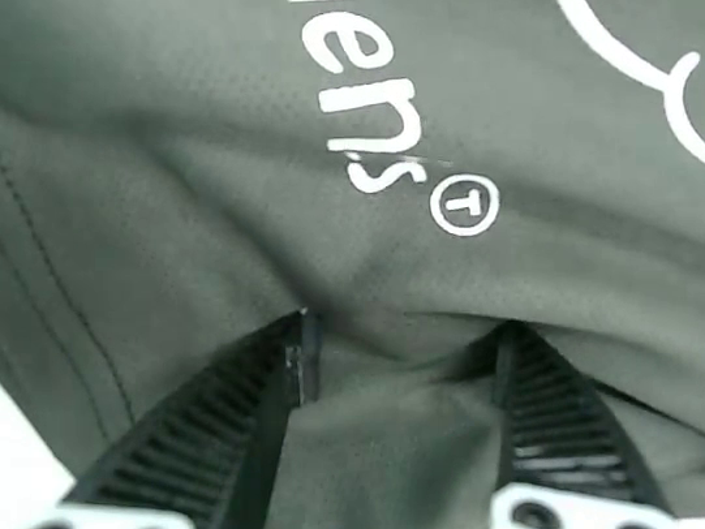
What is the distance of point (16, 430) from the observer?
13.5cm

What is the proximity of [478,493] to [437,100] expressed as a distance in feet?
0.277

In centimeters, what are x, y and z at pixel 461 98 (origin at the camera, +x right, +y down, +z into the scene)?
(1.8, -2.7, 9.5)

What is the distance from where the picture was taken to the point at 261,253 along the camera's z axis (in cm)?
11.6

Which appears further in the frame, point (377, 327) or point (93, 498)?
point (377, 327)

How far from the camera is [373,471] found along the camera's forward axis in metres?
0.135

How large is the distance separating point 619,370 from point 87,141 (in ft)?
0.379

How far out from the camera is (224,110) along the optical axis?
0.310 ft

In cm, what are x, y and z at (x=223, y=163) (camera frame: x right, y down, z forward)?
(-2.3, -1.8, 10.3)

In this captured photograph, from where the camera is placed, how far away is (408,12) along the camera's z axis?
0.091m

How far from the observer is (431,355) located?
0.414 feet

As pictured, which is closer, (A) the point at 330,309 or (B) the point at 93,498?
(B) the point at 93,498

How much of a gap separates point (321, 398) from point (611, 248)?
0.068m

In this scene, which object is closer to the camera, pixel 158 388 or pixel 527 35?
pixel 527 35

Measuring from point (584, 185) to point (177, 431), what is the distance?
78 mm

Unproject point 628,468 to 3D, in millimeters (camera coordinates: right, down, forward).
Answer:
(39, 28, 84)

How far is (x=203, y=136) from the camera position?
0.328ft

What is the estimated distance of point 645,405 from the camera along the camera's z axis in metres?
0.133

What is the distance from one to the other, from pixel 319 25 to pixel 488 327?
0.067 metres

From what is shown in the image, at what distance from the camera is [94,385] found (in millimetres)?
126

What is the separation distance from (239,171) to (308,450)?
67 mm
